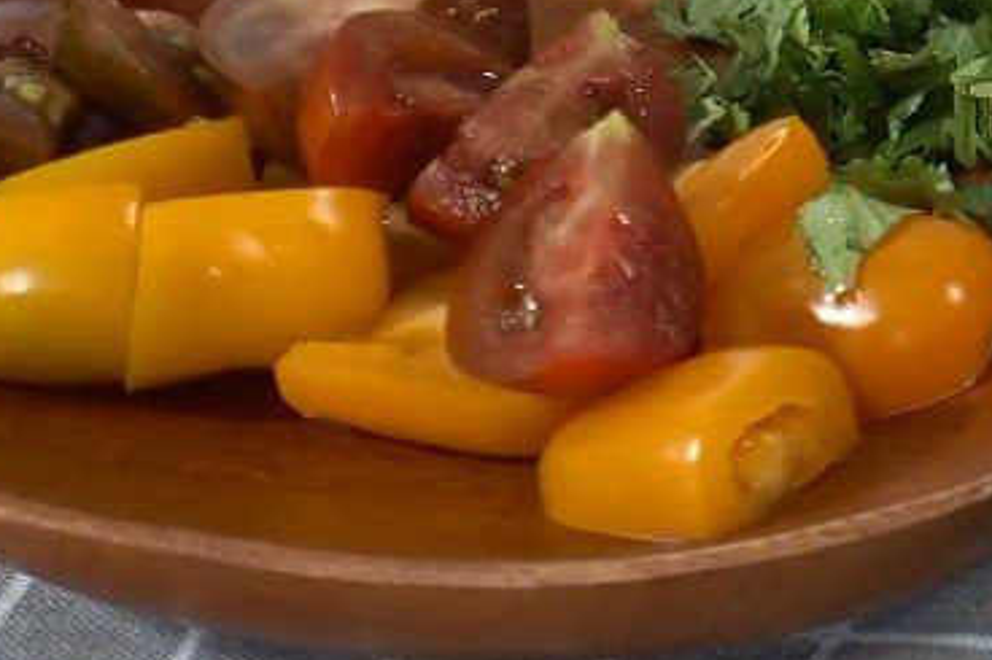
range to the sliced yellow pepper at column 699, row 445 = 66 cm
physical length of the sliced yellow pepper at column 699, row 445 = 4 cm
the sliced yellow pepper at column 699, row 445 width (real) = 2 cm
